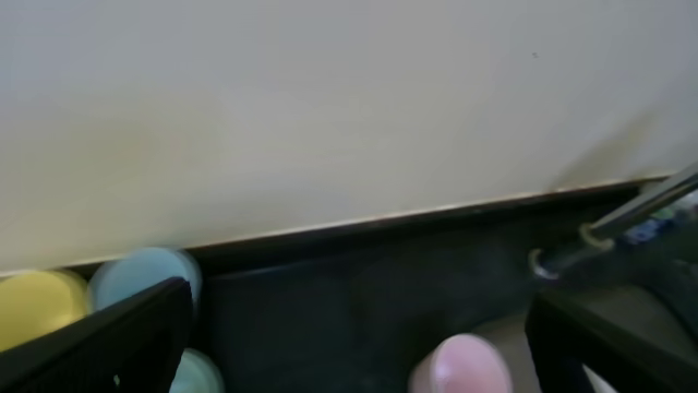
How far off is pixel (269, 366) from whoever took this picture? A rough figure will do. Say it as you would aloud.
three hundred sixty-five millimetres
What is the true 3D distance from pixel (269, 366) to pixel (89, 126)? A rough figure will do. Say it as you would aloud.
two hundred eighty-two millimetres
Please report the distance between the lens and pixel (502, 157). A rough figure will do. Say it as you would aloud.
three hundred ninety millimetres
What's the z-distance of pixel (89, 126) from the camera? A rough figure will do. Say it as you would aloud.
one hundred ninety-four millimetres
What is the depth value of pixel (95, 374)? A rough figure will do. Say it as you would aloud.
seventy-one millimetres
